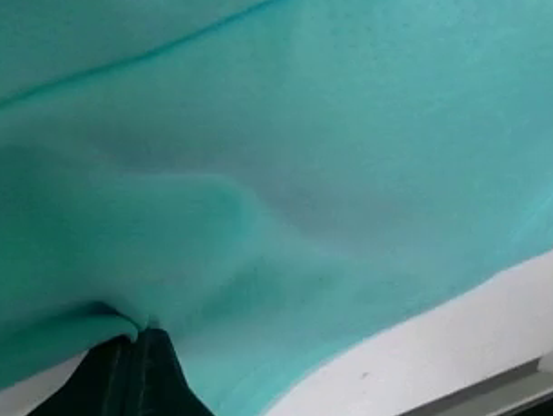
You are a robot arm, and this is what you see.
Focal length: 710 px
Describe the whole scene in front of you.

A teal cloth with soft folds and a creased line fills most of the view. Dark gripper fingers at the bottom left are against the cloth, which is bunched up beside their tips. A pale surface shows below the cloth, with a grey and dark edge in the bottom right corner.

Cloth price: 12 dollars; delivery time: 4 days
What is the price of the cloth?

12 dollars

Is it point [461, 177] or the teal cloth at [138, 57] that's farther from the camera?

point [461, 177]

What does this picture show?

It shows a close view of a teal cloth over a pale surface, with dark gripper fingers at its lower edge.

